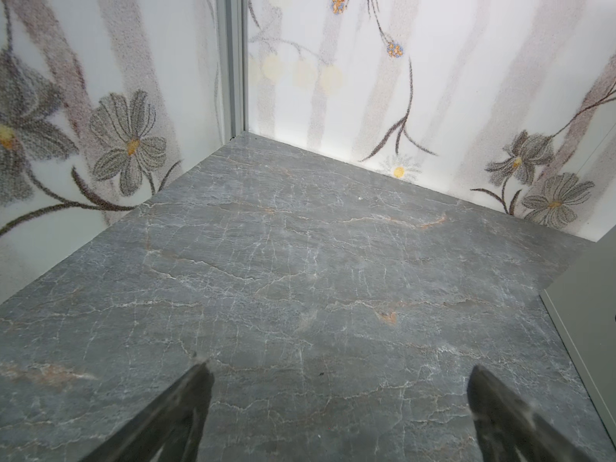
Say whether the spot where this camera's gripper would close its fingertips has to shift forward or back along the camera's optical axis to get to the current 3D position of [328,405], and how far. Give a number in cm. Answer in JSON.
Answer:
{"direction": "forward", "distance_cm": 8.6}

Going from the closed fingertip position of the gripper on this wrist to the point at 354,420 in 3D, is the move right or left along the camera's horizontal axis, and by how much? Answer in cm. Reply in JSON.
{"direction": "right", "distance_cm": 2.2}

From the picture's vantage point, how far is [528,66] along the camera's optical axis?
33.5cm

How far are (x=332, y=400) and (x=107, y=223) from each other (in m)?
0.307

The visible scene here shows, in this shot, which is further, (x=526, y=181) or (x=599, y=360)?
(x=526, y=181)

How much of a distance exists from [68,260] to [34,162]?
0.275ft

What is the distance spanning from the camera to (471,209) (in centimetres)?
40.4

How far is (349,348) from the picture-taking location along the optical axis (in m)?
0.210

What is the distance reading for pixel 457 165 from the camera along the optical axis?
0.437 metres

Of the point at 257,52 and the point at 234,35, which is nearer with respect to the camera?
the point at 234,35

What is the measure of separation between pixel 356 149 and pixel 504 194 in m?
0.287

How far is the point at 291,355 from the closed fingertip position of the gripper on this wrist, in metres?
0.117

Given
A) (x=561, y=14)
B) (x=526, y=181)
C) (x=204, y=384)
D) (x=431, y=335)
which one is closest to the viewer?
(x=204, y=384)

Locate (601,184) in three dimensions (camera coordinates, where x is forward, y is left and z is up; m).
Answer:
(0.381, -0.502, 0.075)

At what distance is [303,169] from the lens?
1.336ft

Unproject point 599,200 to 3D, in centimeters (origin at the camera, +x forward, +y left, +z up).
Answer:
(39.4, -51.4, 5.1)

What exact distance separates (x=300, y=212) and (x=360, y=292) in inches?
4.99

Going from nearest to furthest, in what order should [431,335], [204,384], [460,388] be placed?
[204,384], [460,388], [431,335]

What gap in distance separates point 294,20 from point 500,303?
0.461 metres

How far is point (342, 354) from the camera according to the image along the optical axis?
206 millimetres

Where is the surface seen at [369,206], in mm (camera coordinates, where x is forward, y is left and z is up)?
(363, -91, 33)

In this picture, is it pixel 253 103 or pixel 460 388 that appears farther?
pixel 253 103

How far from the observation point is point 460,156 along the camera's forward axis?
1.401 ft

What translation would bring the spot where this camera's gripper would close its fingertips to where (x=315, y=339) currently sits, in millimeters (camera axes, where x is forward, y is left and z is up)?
(119, 3, -33)

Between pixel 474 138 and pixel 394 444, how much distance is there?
17.03 inches

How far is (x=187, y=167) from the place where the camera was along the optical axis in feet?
1.405

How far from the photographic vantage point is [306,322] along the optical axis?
0.730 feet
